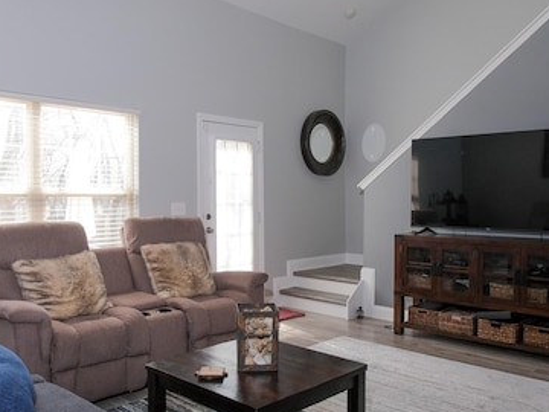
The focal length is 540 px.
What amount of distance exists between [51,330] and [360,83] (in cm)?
515

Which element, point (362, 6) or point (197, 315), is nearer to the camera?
point (197, 315)

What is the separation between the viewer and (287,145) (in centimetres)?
628

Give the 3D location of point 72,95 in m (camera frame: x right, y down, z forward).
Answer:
(-1.62, -0.88, 4.29)

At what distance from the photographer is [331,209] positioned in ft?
22.7

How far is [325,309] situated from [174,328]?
95.3 inches

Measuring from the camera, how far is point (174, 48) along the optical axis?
199 inches

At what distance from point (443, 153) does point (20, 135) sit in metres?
3.41

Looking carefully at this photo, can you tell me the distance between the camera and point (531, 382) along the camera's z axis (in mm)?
3571

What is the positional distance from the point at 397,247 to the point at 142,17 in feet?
9.92

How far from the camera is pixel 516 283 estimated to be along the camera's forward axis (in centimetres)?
411

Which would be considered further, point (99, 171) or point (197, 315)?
point (99, 171)

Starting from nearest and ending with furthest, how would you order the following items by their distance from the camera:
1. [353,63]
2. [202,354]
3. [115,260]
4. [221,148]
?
[202,354] → [115,260] → [221,148] → [353,63]

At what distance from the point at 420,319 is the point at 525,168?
1479 millimetres

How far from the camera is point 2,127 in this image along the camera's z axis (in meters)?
3.97

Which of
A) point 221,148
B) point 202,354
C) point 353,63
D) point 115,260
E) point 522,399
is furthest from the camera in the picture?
point 353,63

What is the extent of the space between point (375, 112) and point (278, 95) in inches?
54.5

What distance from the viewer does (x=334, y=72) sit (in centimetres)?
693

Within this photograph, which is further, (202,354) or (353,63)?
(353,63)

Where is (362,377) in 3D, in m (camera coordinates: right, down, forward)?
(0.40, 0.79, 2.51)

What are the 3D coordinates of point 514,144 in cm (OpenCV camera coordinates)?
(184, -47, 426)

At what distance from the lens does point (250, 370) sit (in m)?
2.42

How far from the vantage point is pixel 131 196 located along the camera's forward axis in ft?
15.7
